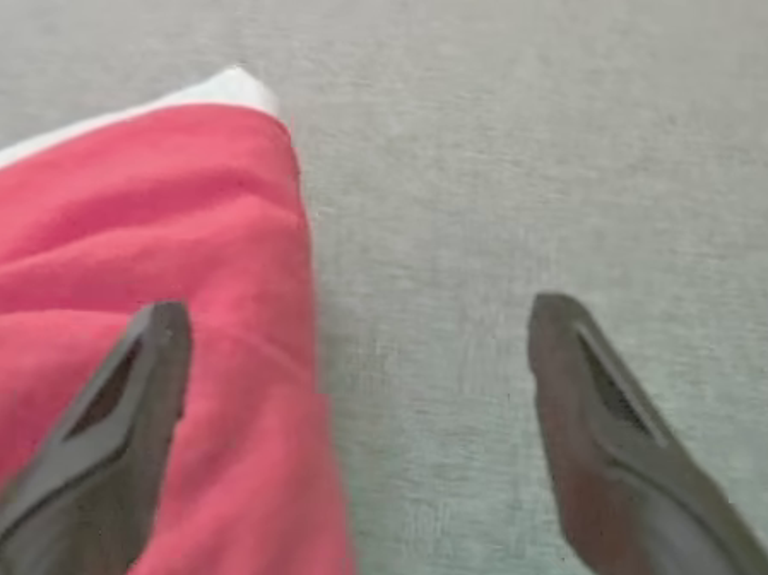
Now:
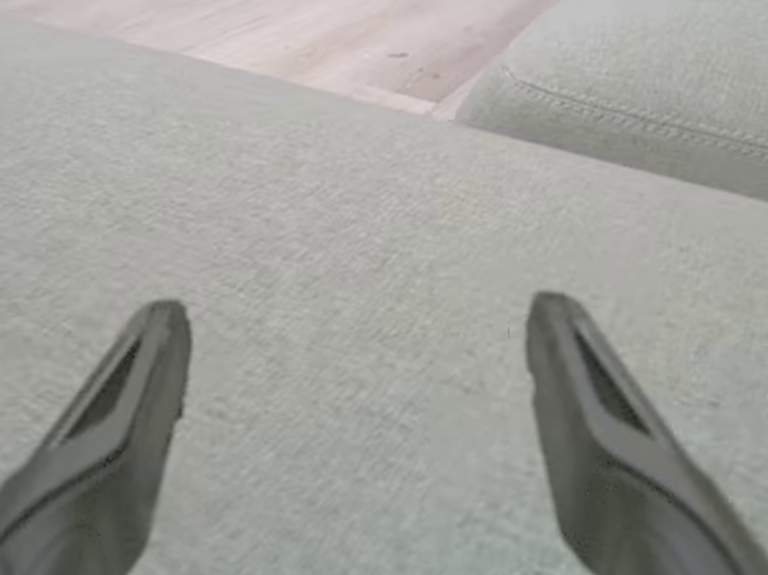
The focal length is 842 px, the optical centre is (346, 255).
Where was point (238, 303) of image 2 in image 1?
out of view
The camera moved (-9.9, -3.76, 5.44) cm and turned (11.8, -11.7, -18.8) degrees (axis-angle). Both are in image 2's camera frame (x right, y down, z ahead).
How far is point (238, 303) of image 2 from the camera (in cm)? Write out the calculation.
In image 1: out of view, so can't triangulate
Estimated depth ≈ 24.4 cm
